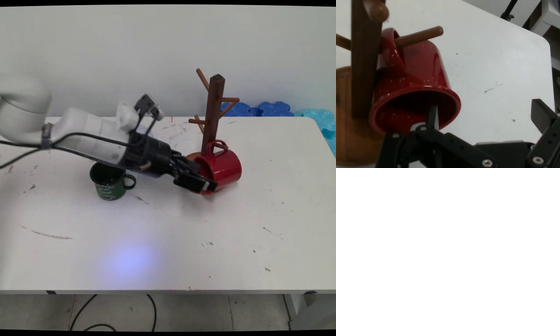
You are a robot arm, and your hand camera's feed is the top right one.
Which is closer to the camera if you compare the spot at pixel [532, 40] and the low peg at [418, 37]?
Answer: low peg at [418, 37]
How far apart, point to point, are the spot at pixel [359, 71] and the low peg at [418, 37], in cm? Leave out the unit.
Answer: 6.6
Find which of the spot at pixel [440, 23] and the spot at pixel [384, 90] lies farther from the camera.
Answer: spot at pixel [440, 23]
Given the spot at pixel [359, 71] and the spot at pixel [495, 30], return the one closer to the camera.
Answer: spot at pixel [359, 71]
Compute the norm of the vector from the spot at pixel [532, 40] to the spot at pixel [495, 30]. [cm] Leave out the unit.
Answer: 10.8
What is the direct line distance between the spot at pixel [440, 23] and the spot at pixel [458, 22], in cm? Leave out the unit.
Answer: 5.1
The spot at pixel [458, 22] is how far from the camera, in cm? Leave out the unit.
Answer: 51.3
